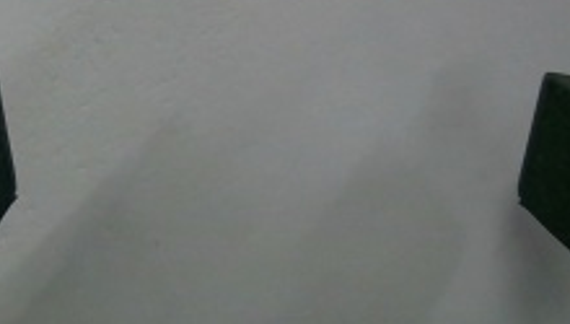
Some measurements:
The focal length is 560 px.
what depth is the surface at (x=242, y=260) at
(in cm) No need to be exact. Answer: 12 cm
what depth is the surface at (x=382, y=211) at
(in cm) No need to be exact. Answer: 12 cm
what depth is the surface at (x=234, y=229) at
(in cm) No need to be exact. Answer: 12 cm
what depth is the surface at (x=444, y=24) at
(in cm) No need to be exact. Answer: 13 cm
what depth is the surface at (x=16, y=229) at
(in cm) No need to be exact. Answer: 12 cm
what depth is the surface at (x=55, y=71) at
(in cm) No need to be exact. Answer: 13 cm
